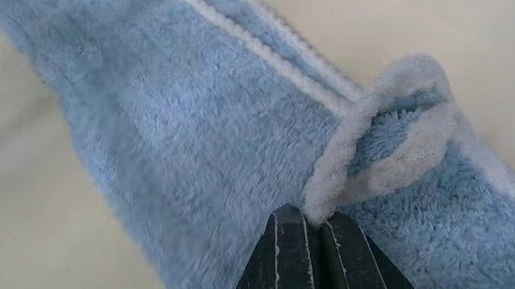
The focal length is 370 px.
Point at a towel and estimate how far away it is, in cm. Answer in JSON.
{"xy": [209, 120], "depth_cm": 13.5}
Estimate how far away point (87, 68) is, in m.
0.157
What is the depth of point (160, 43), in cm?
16.0
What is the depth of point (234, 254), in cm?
11.1
